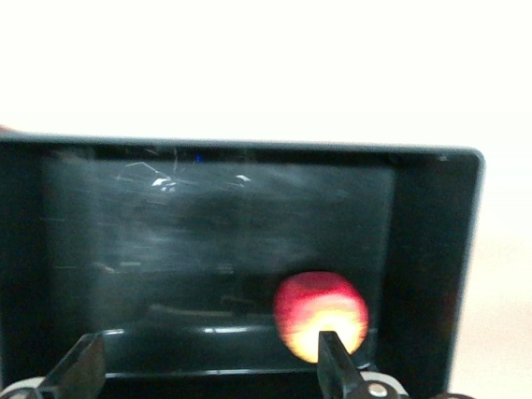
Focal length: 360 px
Is the gripper going to be short of the apple at <322, 315> even after moving 23 cm in the direction it points? True or false?
Answer:
False.
is it lined up with the apple at <322, 315> within 3.7 cm or not
True or false?
Answer:
False.
